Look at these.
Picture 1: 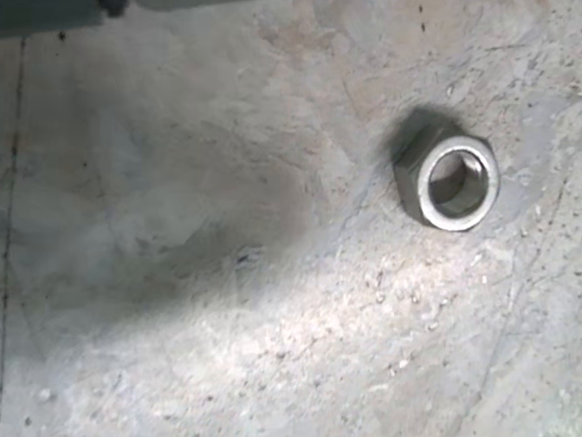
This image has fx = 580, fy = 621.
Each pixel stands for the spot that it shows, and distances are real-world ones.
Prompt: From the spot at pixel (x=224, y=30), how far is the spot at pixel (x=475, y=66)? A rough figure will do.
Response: Approx. 7 cm

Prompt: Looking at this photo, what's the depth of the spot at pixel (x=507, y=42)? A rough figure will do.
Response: Approx. 15 cm

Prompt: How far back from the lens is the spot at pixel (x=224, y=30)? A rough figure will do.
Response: Approx. 14 cm

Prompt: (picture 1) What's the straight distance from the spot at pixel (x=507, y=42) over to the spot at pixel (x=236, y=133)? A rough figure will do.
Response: Approx. 8 cm

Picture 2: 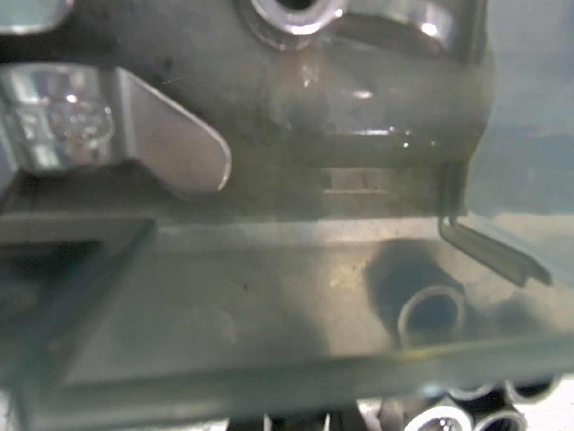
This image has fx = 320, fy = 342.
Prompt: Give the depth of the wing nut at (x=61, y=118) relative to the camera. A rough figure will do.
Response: Approx. 5 cm

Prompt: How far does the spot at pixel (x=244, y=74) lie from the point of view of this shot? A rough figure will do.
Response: Approx. 7 cm

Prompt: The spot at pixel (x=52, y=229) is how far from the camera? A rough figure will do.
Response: Approx. 7 cm

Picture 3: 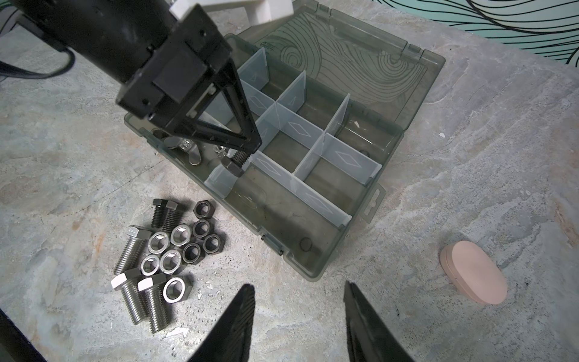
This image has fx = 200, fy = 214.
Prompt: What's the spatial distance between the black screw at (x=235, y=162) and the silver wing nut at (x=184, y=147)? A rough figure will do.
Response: Approx. 13 cm

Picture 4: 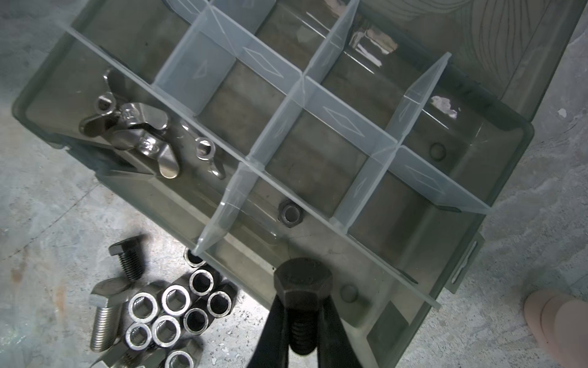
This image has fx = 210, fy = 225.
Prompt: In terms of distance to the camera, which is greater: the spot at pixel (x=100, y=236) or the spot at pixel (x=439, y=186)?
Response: The spot at pixel (x=100, y=236)

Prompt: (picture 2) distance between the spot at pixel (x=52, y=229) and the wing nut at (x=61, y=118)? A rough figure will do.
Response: Approx. 3 cm

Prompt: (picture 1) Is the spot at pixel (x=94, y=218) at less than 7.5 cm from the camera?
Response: No

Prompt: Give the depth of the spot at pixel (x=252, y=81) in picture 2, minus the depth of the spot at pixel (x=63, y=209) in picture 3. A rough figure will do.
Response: -19 cm

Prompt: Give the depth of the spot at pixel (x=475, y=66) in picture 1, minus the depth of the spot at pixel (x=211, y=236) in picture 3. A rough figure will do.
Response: -9 cm

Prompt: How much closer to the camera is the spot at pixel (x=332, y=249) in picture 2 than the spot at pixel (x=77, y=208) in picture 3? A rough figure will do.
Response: 18 cm

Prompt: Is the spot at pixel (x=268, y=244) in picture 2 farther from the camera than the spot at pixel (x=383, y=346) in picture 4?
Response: No

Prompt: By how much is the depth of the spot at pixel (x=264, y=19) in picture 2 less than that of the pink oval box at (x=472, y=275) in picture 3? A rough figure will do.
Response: 15 cm

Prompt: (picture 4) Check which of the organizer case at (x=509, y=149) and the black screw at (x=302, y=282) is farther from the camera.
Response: The organizer case

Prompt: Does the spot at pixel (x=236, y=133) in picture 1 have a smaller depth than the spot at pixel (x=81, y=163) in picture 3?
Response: Yes

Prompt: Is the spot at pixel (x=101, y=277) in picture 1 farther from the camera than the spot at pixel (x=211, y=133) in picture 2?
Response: Yes

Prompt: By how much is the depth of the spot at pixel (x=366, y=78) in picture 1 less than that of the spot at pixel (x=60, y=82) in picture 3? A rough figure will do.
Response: 20 cm

